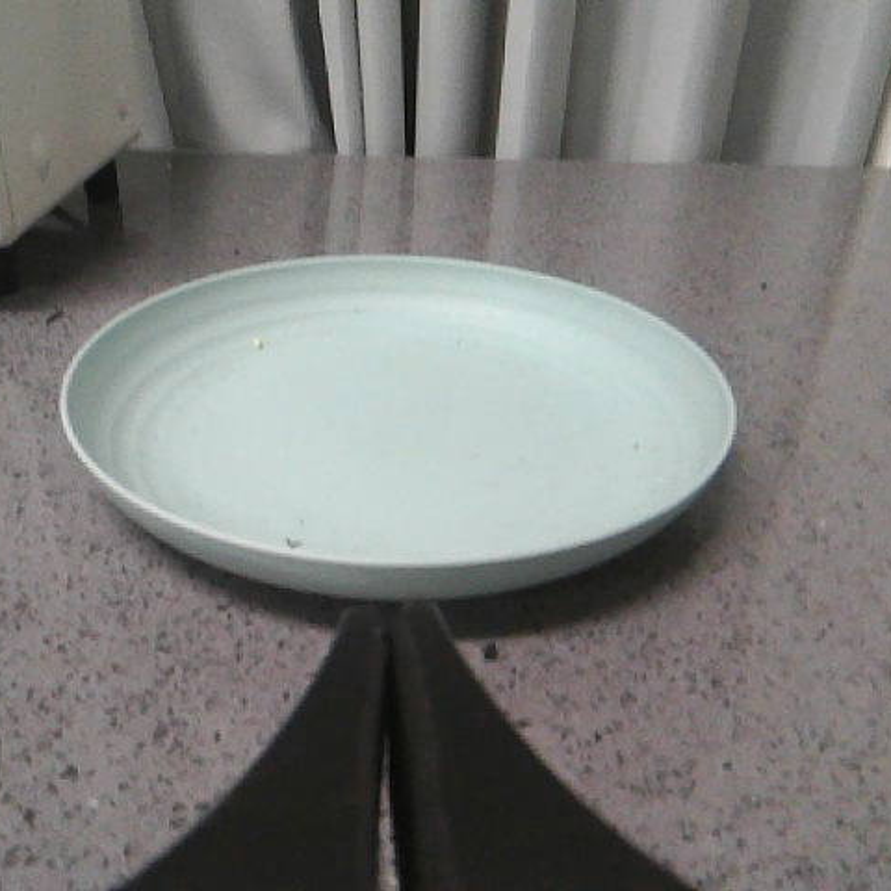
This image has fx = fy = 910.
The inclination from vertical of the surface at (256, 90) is 1 degree.
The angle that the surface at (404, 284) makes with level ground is 54 degrees.
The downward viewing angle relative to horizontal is 31 degrees.
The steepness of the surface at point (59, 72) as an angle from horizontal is 89 degrees.
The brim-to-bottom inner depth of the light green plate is 0.024 metres.
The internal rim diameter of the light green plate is 0.195 metres.
